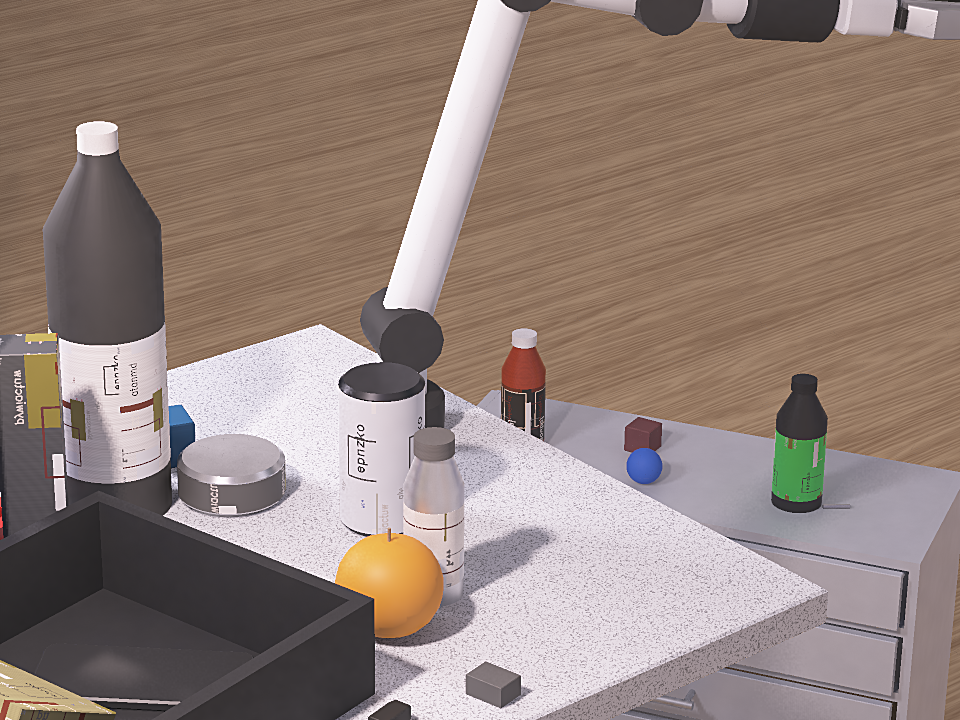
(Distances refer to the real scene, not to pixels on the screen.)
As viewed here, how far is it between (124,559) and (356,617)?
227 millimetres

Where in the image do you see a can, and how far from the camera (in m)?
(231, 475), 2.065 m

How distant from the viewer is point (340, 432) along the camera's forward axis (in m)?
2.032

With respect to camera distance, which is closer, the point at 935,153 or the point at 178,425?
the point at 178,425

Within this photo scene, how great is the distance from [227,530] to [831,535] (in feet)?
3.841

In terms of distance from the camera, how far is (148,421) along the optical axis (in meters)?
2.034

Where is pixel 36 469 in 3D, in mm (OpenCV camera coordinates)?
(-321, 79, 1932)

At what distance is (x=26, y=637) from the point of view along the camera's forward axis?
1.899 m

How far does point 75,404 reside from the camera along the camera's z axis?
6.622 ft

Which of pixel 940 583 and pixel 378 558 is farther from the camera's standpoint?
pixel 940 583

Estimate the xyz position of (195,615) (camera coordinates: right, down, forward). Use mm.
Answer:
(-204, 183, 1911)

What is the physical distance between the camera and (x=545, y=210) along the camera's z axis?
5.231 m

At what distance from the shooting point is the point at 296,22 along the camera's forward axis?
6.352m

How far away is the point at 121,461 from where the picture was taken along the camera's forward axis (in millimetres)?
2034

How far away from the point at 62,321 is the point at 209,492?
0.594 ft

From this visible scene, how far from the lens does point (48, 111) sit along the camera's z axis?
5740mm

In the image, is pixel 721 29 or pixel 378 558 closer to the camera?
pixel 378 558

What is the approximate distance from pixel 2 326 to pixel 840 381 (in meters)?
1.460
